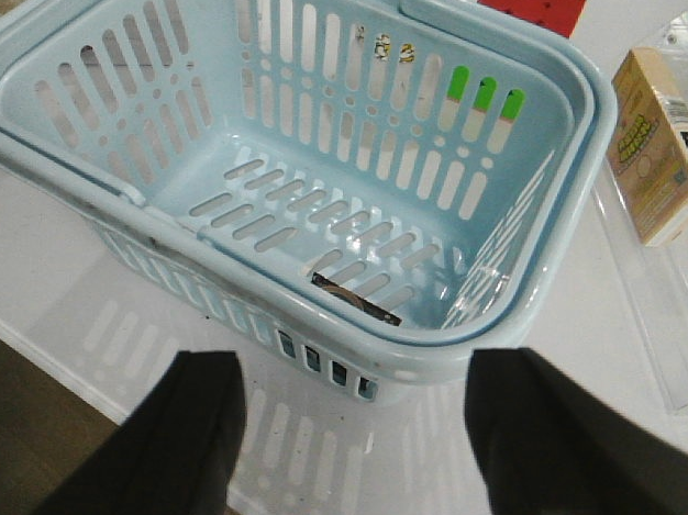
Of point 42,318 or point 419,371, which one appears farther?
point 42,318

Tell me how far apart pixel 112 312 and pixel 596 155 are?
342 mm

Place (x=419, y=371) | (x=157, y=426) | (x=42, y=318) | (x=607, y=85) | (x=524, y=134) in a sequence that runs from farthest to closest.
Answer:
(x=42, y=318) → (x=524, y=134) → (x=607, y=85) → (x=419, y=371) → (x=157, y=426)

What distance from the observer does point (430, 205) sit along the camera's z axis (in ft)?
1.46

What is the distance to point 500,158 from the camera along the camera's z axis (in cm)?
37.3

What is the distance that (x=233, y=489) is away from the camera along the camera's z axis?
1.153 feet

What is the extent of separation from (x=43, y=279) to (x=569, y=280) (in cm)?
41.8

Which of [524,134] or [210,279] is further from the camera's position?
[524,134]

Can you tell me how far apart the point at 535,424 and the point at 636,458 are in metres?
0.02

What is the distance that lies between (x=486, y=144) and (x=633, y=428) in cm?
31.5

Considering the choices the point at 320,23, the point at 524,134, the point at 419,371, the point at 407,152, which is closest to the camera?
the point at 419,371

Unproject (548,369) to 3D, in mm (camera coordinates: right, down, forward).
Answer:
(37, 20, 100)

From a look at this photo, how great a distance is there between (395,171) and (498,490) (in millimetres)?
361

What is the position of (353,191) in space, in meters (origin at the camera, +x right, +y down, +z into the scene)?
(0.008, -0.058, 0.471)

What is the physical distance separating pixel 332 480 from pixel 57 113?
0.29m

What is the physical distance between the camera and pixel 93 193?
0.24m

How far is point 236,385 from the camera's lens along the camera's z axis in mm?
106

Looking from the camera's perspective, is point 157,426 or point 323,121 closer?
point 157,426

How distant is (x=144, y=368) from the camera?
38.9cm

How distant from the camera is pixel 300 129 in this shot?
0.46m

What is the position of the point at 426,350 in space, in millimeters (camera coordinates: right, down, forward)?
(32, 36, 209)

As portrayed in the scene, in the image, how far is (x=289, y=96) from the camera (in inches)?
17.84

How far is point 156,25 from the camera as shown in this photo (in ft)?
1.27
